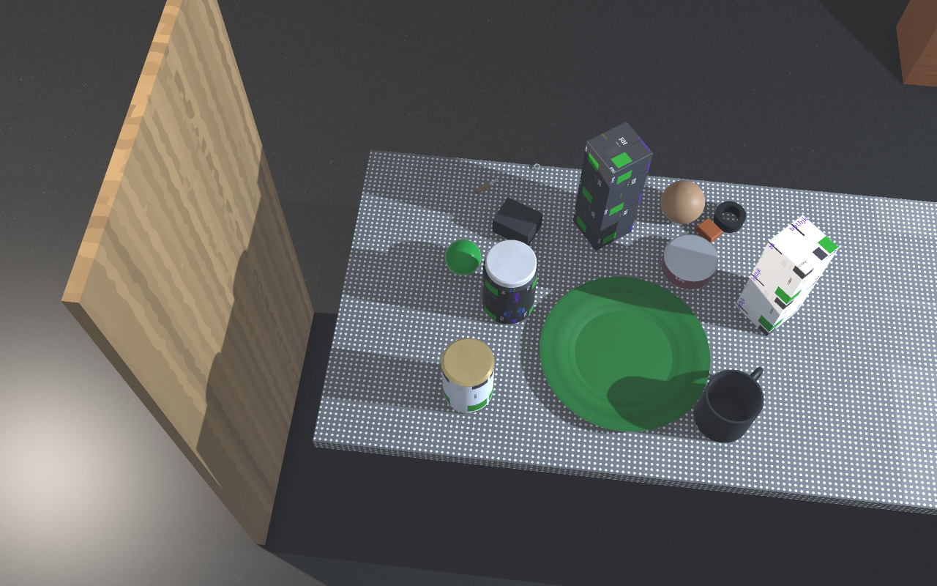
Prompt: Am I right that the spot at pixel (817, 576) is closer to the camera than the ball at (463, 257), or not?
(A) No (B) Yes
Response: A

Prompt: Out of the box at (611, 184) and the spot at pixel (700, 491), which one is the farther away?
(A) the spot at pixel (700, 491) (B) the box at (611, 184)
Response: A

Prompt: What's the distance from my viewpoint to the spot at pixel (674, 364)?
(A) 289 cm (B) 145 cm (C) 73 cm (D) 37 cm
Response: B

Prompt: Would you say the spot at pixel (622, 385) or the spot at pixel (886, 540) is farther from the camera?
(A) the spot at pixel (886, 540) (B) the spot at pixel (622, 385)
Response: A

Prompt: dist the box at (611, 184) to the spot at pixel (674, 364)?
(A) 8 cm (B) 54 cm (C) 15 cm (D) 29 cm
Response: D

